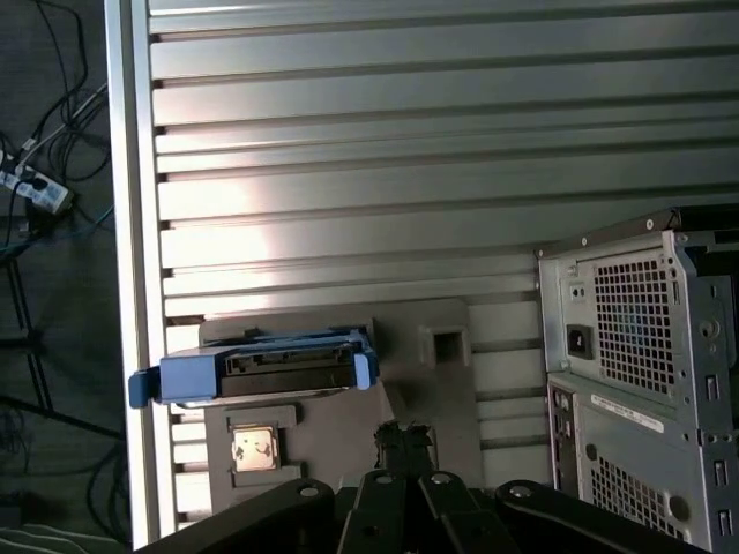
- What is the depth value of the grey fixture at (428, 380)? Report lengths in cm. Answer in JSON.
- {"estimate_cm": 36.7}
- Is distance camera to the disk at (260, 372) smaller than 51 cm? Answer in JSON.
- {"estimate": true}
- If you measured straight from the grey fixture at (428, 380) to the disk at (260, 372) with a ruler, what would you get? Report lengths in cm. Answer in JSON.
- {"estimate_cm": 18.3}
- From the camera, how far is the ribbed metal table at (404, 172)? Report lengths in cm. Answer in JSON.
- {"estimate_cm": 37.9}
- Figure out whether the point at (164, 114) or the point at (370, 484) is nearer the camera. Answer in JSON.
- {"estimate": "point at (370, 484)"}
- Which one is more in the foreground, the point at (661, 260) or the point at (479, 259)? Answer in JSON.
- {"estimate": "point at (661, 260)"}
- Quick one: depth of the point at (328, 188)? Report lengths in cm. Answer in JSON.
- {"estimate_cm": 37.7}
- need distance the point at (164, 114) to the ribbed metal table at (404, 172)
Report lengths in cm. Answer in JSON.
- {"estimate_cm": 20.5}
